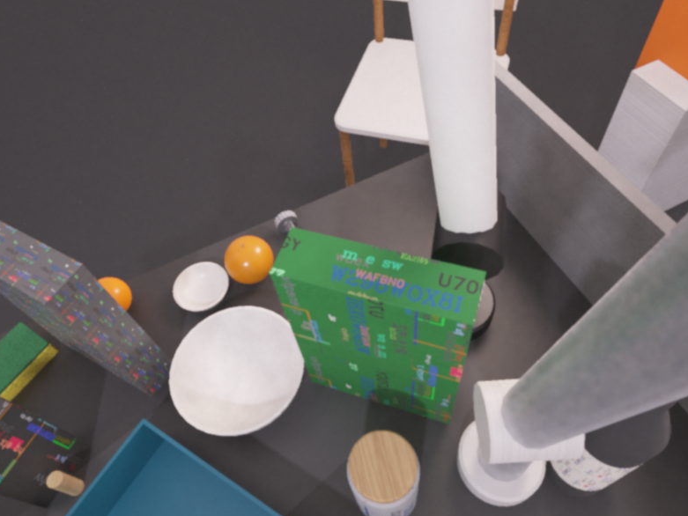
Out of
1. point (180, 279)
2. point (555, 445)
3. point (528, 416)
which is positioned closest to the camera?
point (528, 416)

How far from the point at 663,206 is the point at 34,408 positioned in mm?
1829

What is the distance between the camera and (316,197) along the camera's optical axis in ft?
6.406

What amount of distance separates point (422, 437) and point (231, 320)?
307 millimetres

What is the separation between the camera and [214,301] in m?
0.821

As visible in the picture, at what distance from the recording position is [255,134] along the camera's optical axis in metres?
2.174

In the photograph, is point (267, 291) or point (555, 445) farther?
point (267, 291)

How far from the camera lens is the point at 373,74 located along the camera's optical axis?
1598 millimetres

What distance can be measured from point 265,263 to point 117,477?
342mm

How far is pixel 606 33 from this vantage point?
232.5 cm

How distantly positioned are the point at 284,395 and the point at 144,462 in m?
0.198

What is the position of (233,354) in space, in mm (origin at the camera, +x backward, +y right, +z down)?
(-766, -161, 140)

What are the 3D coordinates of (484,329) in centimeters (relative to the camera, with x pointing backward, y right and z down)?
(-74.3, 19.8, 10.1)

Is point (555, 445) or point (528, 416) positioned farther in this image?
point (555, 445)

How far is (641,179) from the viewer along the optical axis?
153.5 centimetres

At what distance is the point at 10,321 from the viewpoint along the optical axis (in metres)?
1.772

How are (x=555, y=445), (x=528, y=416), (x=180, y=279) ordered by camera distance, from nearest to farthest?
1. (x=528, y=416)
2. (x=555, y=445)
3. (x=180, y=279)

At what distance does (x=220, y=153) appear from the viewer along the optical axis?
2.129 m

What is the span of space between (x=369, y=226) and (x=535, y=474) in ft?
1.451

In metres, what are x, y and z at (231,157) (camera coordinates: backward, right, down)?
(-2.113, -0.452, -0.404)

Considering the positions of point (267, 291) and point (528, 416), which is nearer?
point (528, 416)

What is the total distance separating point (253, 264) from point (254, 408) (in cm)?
20.7

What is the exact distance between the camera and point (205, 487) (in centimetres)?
67.1
